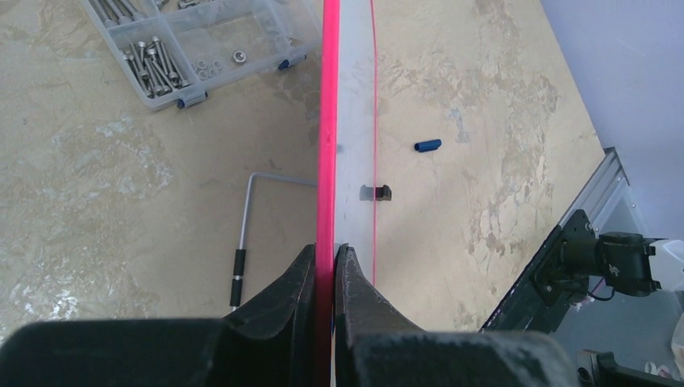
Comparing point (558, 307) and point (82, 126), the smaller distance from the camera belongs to point (82, 126).
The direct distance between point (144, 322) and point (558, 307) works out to 27.8 in.
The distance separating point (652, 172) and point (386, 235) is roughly 25.2 in.
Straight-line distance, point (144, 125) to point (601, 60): 30.6 in.
